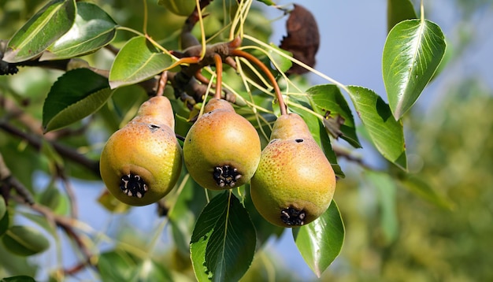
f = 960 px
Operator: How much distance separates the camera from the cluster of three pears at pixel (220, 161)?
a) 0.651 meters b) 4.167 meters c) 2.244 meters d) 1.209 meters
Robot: a
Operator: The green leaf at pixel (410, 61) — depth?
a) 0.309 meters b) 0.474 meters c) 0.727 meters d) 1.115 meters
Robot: c
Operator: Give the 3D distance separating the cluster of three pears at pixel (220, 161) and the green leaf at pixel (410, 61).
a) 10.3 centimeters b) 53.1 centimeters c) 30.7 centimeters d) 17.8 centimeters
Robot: d
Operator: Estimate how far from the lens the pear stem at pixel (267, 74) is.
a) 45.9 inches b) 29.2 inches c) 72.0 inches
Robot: b
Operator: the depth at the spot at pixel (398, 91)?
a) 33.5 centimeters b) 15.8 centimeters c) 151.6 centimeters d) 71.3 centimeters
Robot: d
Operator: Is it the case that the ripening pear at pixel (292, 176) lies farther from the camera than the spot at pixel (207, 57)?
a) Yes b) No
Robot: b
